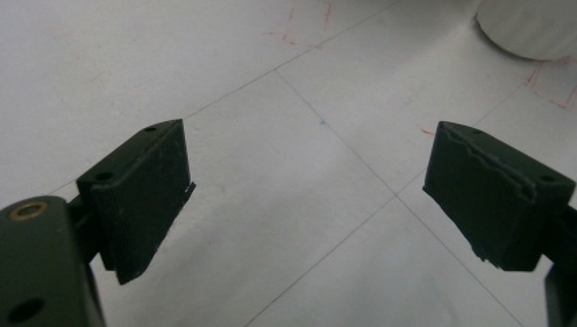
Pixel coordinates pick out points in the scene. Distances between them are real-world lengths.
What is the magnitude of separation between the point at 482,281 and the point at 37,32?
260mm

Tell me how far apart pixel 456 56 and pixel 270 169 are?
0.138m

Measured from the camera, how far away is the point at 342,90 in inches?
6.42

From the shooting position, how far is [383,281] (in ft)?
0.396

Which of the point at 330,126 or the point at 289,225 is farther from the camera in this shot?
the point at 330,126

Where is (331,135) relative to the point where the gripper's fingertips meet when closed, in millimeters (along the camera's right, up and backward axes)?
(17, 10, -42)

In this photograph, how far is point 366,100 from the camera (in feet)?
0.530

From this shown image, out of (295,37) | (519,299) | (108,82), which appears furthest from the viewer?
(295,37)

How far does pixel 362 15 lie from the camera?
0.624 ft

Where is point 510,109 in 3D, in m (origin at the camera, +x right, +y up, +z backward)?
(0.123, 0.030, -0.163)

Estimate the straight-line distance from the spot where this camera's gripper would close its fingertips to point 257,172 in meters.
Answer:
0.037

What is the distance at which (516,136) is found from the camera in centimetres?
15.4

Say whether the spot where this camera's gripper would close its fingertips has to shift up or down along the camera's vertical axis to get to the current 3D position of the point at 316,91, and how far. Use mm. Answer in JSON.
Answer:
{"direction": "up", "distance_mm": 35}

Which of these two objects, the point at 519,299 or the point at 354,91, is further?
the point at 354,91

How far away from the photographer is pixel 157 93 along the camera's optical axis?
15.4 centimetres

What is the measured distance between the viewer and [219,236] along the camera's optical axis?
124mm

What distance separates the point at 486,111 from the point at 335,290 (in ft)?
0.423

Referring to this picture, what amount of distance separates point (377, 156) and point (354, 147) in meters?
0.012

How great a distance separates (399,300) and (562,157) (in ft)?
0.379

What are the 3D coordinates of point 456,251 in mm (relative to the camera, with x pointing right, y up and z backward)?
(73, -38, -128)

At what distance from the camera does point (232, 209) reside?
0.129 metres

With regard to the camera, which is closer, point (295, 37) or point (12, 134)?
point (12, 134)

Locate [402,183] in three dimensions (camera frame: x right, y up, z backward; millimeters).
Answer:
(54, -9, -141)

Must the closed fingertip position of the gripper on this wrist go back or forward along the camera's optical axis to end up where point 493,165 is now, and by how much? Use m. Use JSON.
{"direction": "back", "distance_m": 0.036}

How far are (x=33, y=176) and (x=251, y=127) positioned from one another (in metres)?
0.099

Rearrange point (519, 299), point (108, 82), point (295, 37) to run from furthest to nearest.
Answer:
point (295, 37) → point (108, 82) → point (519, 299)

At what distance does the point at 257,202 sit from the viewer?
0.431 feet
